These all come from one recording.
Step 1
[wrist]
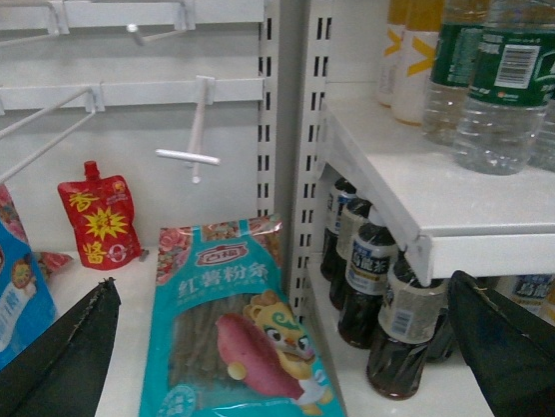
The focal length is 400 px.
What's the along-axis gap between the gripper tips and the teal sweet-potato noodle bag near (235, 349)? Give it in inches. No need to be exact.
9 in

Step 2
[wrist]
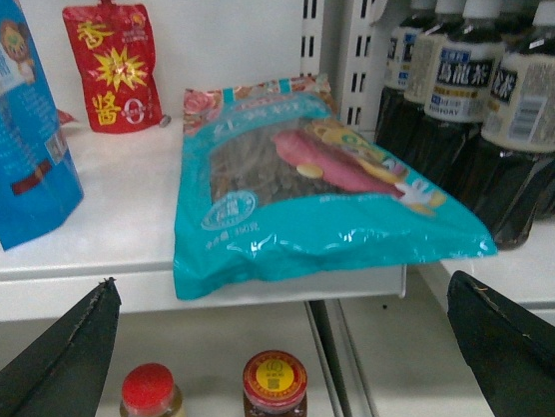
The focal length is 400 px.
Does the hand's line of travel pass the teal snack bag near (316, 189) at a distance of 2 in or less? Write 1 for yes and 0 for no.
0

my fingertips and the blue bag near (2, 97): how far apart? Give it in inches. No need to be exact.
11 in

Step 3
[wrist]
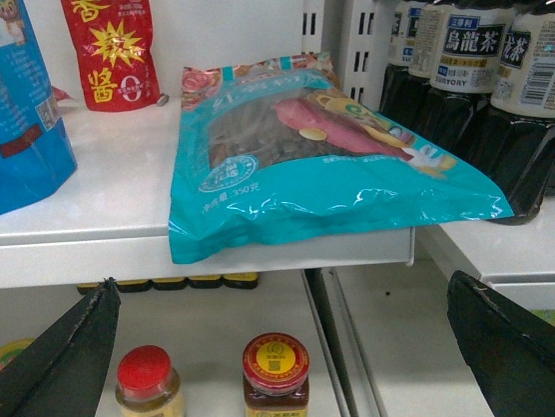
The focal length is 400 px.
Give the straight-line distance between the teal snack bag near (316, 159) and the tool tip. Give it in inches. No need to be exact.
7 in

